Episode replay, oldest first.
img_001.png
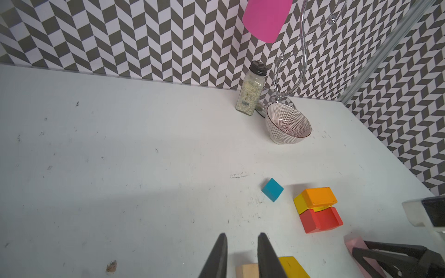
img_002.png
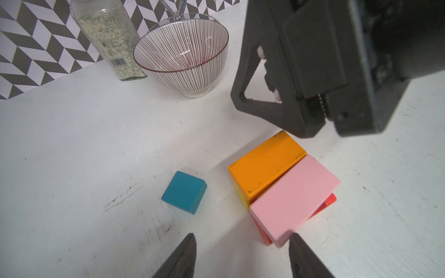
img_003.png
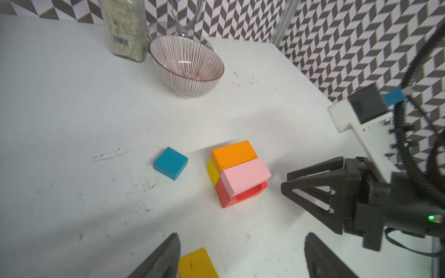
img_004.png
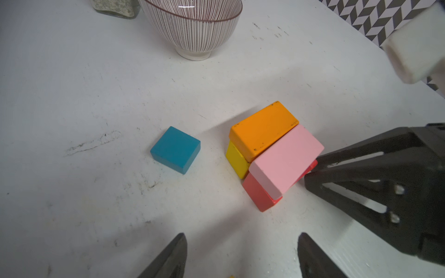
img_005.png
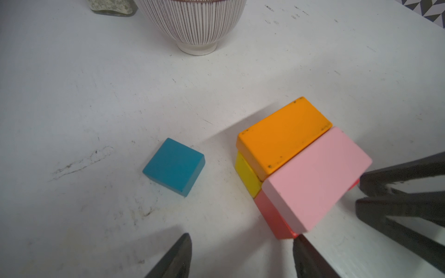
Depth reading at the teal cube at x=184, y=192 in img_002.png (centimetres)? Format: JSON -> {"result_cm": 14.3}
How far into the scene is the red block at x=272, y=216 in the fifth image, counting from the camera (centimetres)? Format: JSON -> {"result_cm": 10.0}
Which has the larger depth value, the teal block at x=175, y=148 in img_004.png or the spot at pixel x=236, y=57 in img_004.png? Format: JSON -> {"result": "spot at pixel x=236, y=57 in img_004.png"}
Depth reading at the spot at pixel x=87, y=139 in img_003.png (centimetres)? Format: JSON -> {"result_cm": 18.9}
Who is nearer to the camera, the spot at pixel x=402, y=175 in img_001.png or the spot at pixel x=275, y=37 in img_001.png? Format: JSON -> {"result": "spot at pixel x=275, y=37 in img_001.png"}
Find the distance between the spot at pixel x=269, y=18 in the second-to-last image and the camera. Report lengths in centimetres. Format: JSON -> {"result_cm": 33.3}
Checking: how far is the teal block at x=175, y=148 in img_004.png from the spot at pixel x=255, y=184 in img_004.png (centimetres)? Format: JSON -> {"result_cm": 7.2}
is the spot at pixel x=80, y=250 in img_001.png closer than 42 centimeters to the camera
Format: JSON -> {"result": true}
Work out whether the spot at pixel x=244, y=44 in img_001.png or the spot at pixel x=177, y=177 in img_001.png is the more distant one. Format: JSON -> {"result": "spot at pixel x=244, y=44 in img_001.png"}
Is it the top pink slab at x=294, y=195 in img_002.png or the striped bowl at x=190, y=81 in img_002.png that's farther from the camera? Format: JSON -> {"result": "striped bowl"}
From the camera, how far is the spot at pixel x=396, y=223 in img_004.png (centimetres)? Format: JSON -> {"result_cm": 10.0}
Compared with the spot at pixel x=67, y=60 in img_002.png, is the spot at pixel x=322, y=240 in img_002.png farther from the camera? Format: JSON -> {"result": false}
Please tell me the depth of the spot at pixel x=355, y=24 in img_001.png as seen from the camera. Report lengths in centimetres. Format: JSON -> {"result_cm": 49.9}
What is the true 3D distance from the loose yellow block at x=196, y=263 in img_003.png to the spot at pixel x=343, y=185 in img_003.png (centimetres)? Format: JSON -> {"result_cm": 16.5}
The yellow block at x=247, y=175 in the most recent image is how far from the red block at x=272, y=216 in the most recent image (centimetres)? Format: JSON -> {"result_cm": 2.9}
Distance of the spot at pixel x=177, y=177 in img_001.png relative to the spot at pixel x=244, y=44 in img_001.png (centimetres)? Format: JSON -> {"result_cm": 38.6}
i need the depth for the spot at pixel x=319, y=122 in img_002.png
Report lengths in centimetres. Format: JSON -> {"result_cm": 8.2}
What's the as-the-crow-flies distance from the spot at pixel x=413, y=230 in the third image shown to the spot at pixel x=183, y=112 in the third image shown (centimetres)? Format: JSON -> {"result_cm": 32.0}
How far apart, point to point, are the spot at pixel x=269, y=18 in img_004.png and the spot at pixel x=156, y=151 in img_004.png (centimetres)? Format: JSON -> {"result_cm": 36.3}
